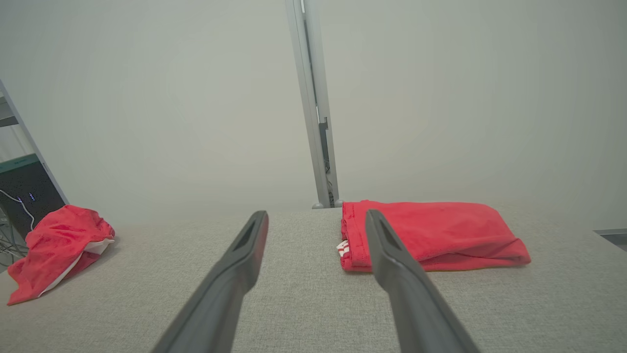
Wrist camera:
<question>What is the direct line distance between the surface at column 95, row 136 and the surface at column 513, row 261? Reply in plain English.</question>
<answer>110.9 cm</answer>
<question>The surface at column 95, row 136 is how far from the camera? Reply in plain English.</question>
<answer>77.8 cm or so.</answer>
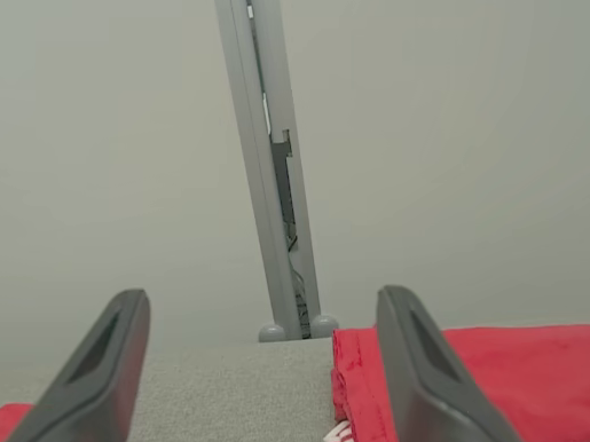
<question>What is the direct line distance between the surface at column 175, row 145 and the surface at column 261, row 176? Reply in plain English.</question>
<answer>11.5 cm</answer>
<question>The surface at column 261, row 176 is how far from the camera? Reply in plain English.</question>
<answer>72.3 cm or so.</answer>
